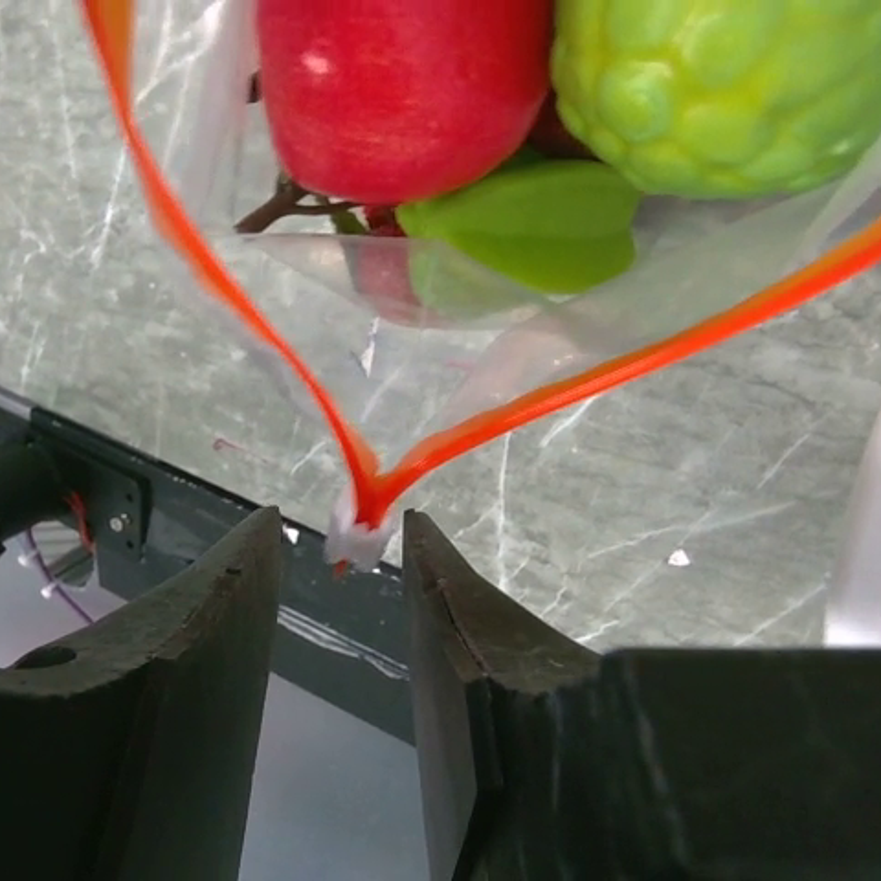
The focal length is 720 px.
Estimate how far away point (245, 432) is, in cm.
43.7
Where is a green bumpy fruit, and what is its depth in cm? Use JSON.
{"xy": [714, 100], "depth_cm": 13.7}
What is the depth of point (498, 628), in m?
0.085
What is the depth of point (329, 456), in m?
0.412
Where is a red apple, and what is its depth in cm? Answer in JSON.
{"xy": [397, 100], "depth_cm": 15.0}
